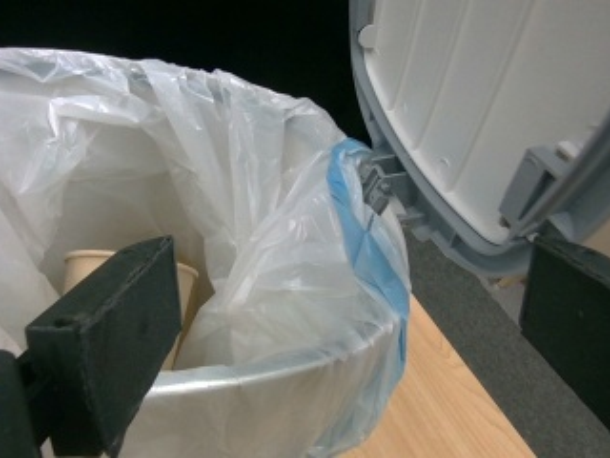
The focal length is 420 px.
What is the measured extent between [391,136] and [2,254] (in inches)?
7.25

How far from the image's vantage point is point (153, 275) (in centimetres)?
8.2

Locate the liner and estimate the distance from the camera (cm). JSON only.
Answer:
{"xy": [227, 208], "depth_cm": 24.9}

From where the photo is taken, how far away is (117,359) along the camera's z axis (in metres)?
0.069

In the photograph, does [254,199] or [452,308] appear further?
[452,308]

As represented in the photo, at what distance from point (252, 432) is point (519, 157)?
12.7cm

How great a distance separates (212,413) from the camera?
12.2 cm

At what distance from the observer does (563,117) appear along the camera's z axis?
0.381ft

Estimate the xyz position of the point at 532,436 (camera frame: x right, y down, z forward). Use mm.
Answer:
(626, 568, 1112)

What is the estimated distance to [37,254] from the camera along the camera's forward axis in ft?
0.711

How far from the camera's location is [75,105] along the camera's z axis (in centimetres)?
20.8

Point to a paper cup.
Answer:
(187,285)

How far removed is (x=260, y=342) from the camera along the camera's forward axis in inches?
8.41

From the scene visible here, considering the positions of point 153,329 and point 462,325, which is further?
point 462,325

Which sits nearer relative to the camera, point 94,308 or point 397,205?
point 94,308

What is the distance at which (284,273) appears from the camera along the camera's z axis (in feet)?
0.642

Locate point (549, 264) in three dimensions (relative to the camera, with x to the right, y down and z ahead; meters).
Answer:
(0.051, 0.007, 0.084)

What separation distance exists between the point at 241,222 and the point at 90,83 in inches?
4.16

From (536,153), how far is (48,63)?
22.1 cm
